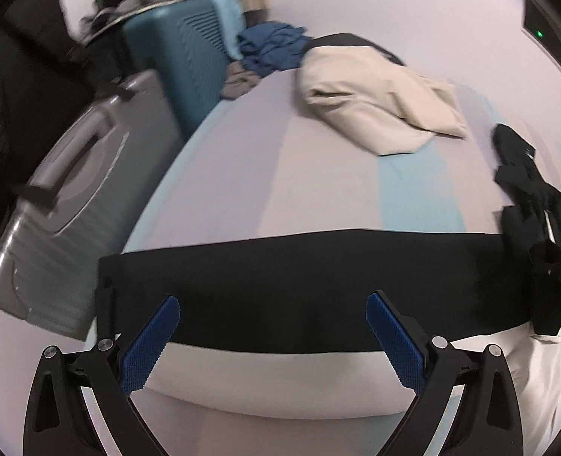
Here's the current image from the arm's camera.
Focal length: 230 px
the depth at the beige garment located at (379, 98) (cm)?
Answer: 32 cm
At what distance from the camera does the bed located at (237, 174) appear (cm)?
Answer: 31 cm
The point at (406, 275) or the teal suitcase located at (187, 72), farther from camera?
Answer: The teal suitcase located at (187, 72)
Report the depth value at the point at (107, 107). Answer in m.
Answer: 0.22 m
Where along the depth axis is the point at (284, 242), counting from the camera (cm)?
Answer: 23 cm
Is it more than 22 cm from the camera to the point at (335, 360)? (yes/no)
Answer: No
